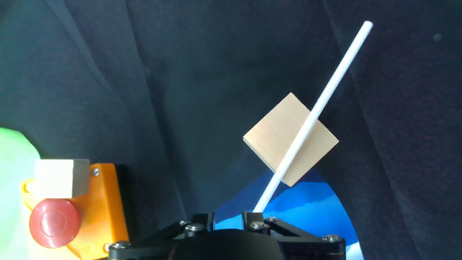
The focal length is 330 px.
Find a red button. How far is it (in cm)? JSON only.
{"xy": [55, 221], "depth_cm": 25.2}
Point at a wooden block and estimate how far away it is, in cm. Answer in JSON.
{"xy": [61, 175], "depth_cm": 25.0}
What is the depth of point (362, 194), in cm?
33.3
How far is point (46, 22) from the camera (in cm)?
35.9
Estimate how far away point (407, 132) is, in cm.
33.9
